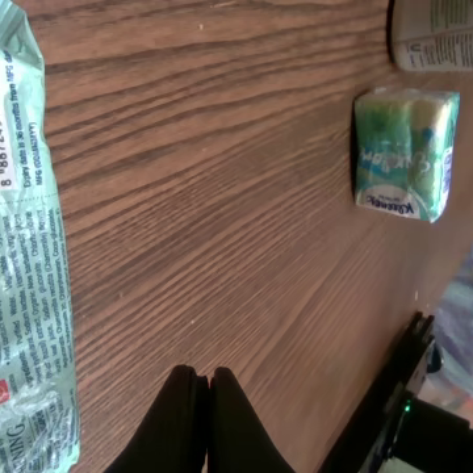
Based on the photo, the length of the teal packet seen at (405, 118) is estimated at 2.9 inches.
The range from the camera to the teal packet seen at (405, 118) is 9.3 inches.
